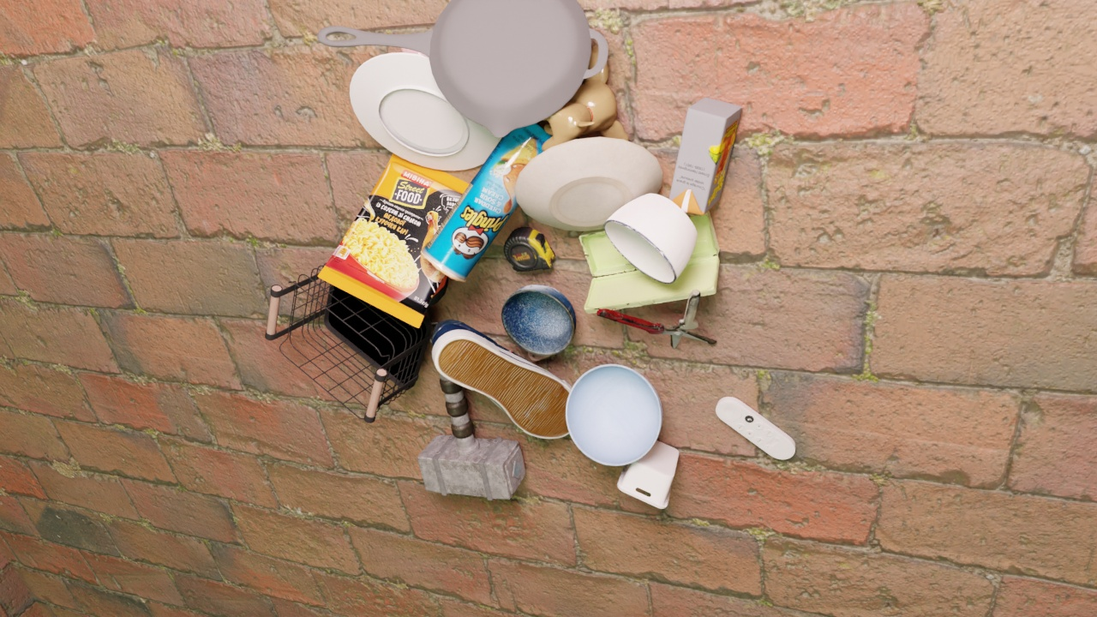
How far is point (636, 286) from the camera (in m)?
1.03
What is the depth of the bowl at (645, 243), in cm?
98.2
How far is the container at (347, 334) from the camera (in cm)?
126.0
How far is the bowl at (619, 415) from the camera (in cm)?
119.7
